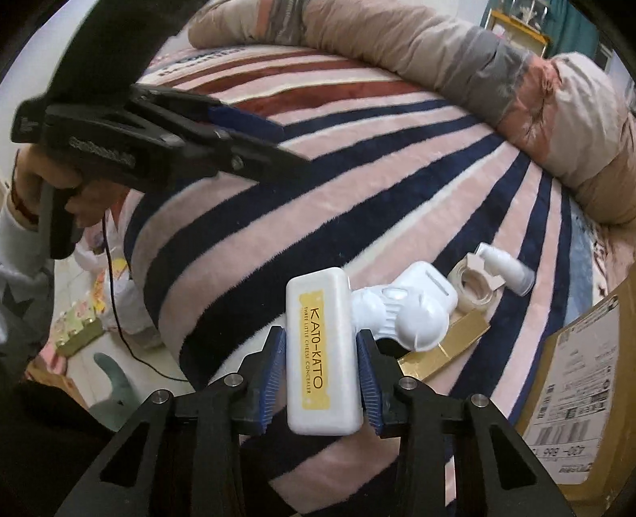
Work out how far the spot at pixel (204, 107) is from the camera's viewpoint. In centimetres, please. 13.3 centimetres
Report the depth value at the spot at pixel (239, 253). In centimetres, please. 15.9 centimetres
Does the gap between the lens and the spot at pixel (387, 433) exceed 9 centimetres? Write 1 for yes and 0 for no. 0
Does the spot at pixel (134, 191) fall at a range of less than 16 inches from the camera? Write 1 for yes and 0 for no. 1
